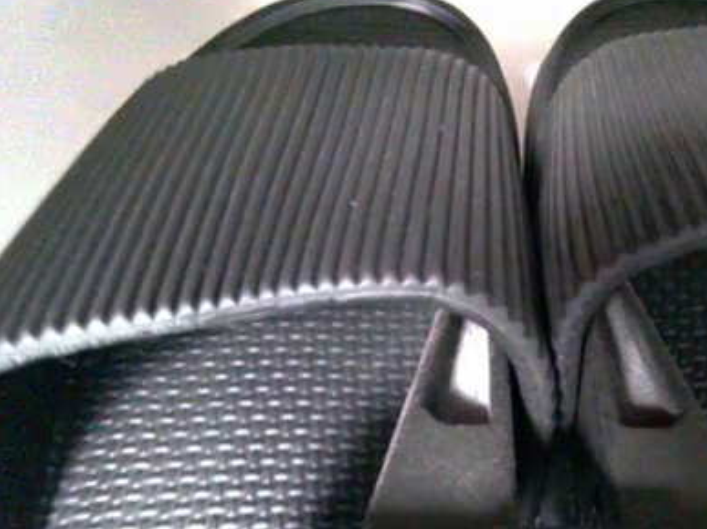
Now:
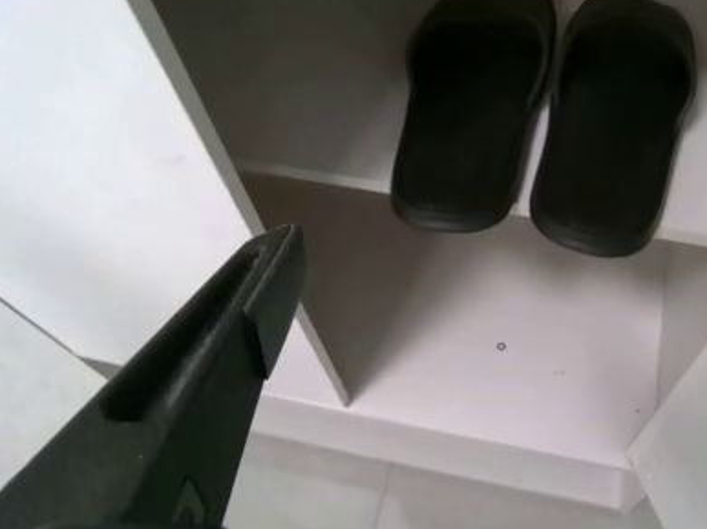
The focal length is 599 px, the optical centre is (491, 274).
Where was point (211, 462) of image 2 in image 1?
on the gripper
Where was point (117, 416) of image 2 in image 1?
on the gripper
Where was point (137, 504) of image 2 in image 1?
on the gripper
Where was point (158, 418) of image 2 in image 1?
on the gripper
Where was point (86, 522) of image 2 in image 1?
on the gripper
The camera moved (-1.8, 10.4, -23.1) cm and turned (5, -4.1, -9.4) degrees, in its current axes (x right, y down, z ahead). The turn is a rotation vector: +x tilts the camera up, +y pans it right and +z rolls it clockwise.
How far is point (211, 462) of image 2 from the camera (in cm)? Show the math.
In image 1: it moves with the camera, so can't triangulate
Depth by eye: about 8.3 cm
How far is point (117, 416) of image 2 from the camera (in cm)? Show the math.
In image 1: it moves with the camera, so can't triangulate
Depth by eye: about 7.5 cm
